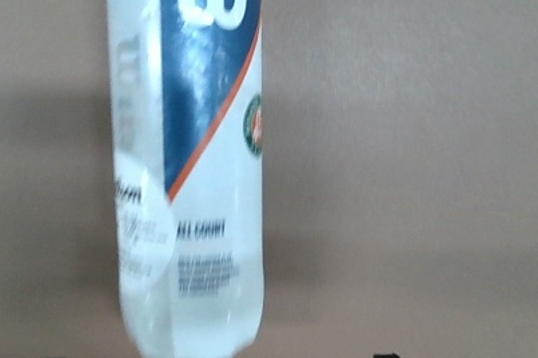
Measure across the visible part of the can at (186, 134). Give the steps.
Real span ≈ 6.7 cm
Opposite edges: (113, 135), (262, 134)
Span in the image = √((262 - 113)² + (135 - 134)²) = 149 px
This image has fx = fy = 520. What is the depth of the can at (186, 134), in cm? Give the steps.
Distance = focal length · real span / span in the image = 520 · 6.7 / 149 = 23.4 cm
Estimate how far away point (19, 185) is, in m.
0.301
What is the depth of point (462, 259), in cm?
30.8
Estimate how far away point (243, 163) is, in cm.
22.9
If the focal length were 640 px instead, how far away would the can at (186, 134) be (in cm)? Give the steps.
Distance = focal length · real span / span in the image = 640 · 6.7 / 149 = 28.8 cm
